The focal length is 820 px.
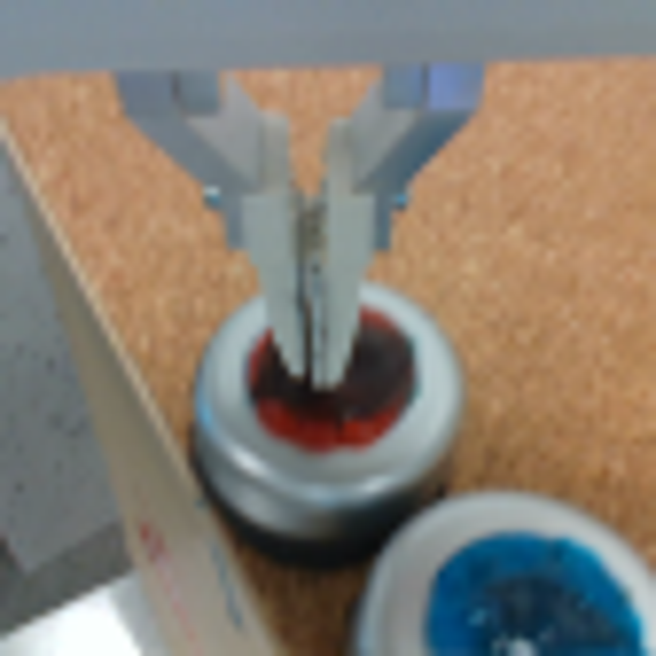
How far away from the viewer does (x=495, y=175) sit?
0.311 meters

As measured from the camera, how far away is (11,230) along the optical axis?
109.9 cm

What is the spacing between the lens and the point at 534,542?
171 millimetres

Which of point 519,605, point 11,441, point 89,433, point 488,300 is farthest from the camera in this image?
point 89,433

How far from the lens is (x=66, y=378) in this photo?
1.332m

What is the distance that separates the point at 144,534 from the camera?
0.464 m

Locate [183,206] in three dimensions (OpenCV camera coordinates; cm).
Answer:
(-5.5, -4.4, 29.4)

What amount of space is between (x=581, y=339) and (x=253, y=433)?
122mm

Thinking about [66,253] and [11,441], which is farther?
[11,441]

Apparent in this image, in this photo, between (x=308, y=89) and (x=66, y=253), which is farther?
(x=308, y=89)

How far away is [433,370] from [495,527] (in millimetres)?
42

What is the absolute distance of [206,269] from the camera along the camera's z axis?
0.904ft

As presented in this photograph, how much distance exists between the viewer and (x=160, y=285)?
0.271 m

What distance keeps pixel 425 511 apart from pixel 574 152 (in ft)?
0.631

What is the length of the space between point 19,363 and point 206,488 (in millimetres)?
1129

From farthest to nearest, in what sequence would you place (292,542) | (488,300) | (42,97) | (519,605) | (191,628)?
(191,628)
(42,97)
(488,300)
(292,542)
(519,605)

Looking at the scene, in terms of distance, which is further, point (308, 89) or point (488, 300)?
point (308, 89)

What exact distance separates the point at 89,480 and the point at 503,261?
1393 millimetres

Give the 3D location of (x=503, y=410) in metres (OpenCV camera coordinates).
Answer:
(0.050, 0.024, 0.244)

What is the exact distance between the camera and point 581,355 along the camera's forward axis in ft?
0.846

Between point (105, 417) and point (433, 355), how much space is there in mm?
230

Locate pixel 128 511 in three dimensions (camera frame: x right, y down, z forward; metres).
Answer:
(-0.125, 0.110, 0.498)

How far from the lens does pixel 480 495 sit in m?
0.184
